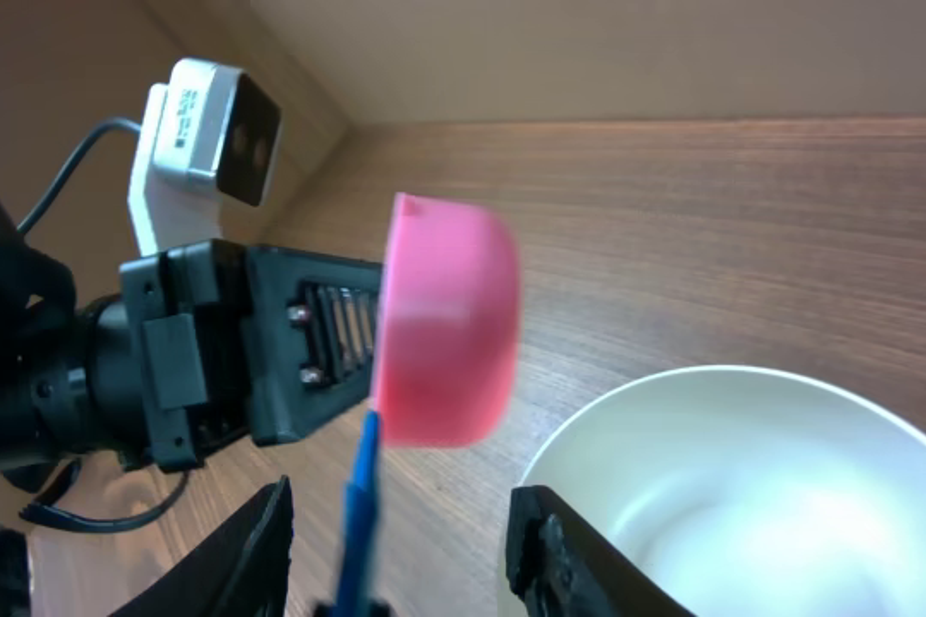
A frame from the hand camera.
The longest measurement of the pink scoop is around 0.065 meters.
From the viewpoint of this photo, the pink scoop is 0.133 meters away.
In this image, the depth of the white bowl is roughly 0.247 meters.
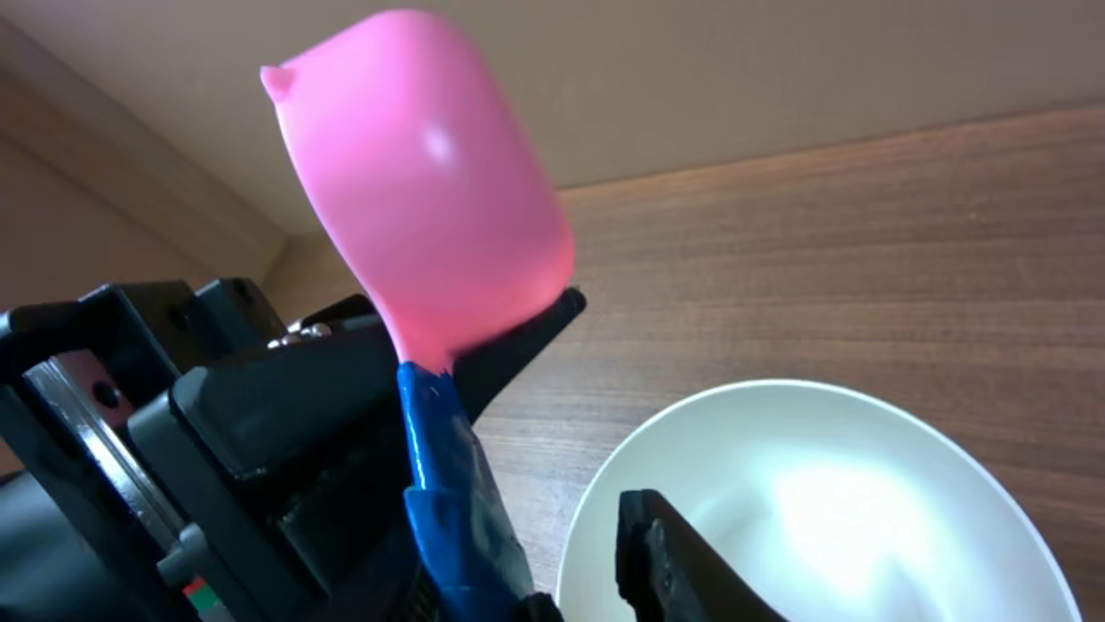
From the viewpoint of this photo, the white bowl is 0.238 meters away.
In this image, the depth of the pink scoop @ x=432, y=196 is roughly 0.094 meters.
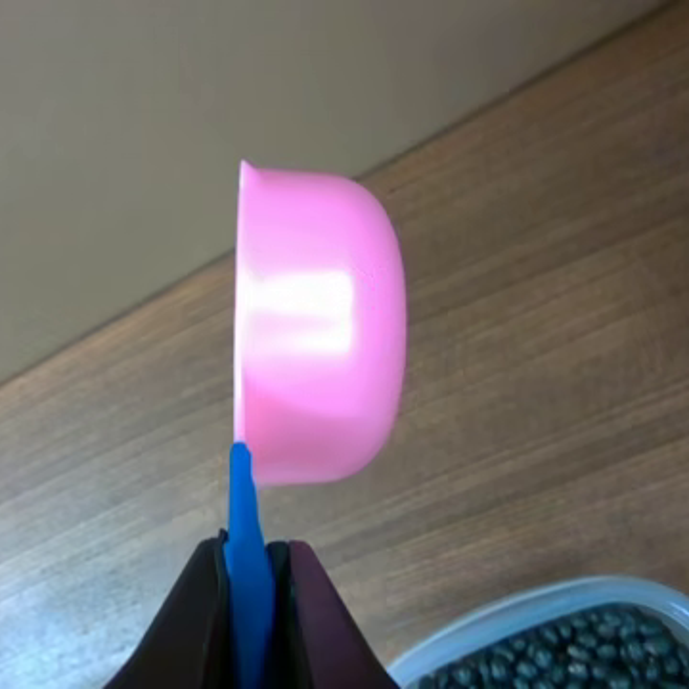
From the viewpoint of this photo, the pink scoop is 0.110 meters away.
